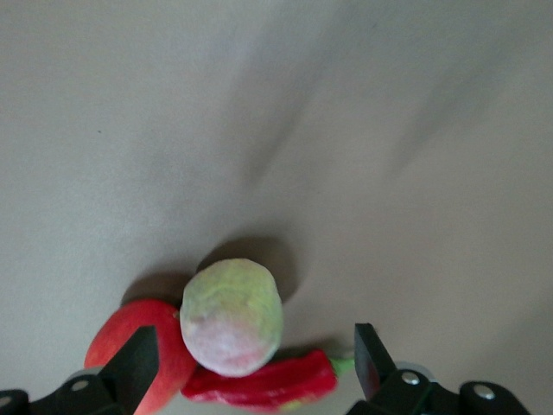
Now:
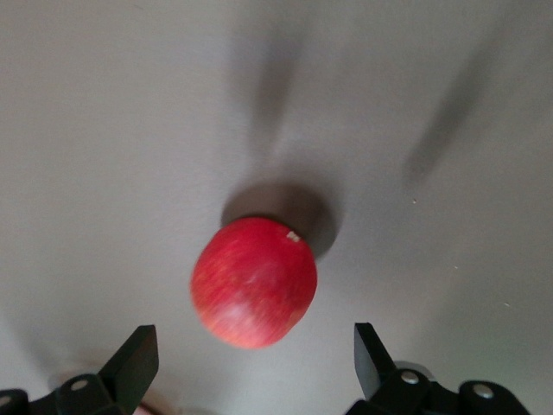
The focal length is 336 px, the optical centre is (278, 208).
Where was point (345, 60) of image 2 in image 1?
[246, 201]
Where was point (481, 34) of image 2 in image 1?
[328, 206]
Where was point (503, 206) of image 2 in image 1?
[335, 308]
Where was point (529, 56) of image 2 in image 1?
[351, 223]
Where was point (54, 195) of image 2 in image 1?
out of view
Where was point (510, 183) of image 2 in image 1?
[339, 294]
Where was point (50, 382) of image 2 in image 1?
out of view
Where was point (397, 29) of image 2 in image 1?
[281, 192]
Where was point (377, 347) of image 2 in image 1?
on the gripper
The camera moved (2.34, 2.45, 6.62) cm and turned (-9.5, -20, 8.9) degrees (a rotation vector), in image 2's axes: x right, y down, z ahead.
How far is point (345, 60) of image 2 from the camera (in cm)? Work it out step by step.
In image 1: (246, 201)
Lens distortion: small
With the camera's turn undone = (246, 201) rotated by (9.5, 20, -8.9) degrees = (360, 139)
Disparity in y = 139 − 60 = 79 px
Pixels from centre = 139 − 208 = -69 px
Depth = (focal length × move down − pixels from centre × move ahead) ÷ disparity = (336 × 2.45 − (-69) × 6.62) ÷ 79 = (823.2 − (-456.78)) ÷ 79 = 1279.98 ÷ 79 = 16.2 cm
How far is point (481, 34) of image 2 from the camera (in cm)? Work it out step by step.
In image 1: (328, 206)
Lens distortion: small
With the camera's turn undone = (328, 206) rotated by (9.5, 20, -8.9) degrees = (456, 127)
Disparity in y = 127 − 34 = 93 px
Pixels from centre = 127 − 208 = -81 px
Depth = (focal length × move down − pixels from centre × move ahead) ÷ disparity = (336 × 2.45 − (-81) × 6.62) ÷ 93 = (823.2 − (-536.22)) ÷ 93 = 1359.42 ÷ 93 = 14.6 cm
